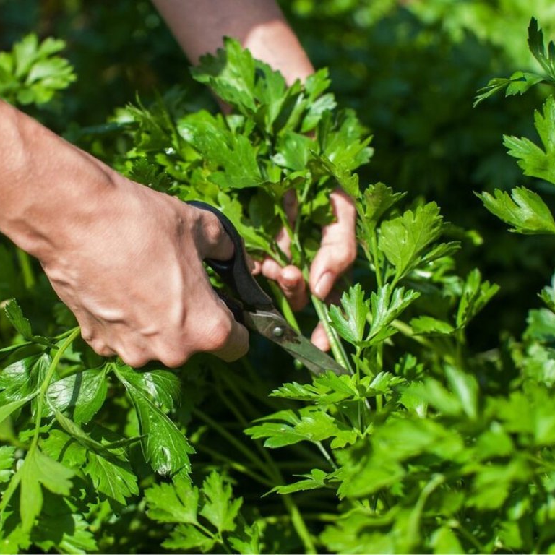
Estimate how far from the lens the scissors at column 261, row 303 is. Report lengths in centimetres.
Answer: Approximately 67.2cm.
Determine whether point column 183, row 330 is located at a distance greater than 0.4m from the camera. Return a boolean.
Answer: true
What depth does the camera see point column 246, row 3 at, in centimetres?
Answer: Around 78.6cm.
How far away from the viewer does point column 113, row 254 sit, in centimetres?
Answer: Maybe 58.6cm.
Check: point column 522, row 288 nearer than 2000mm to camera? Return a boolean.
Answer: true
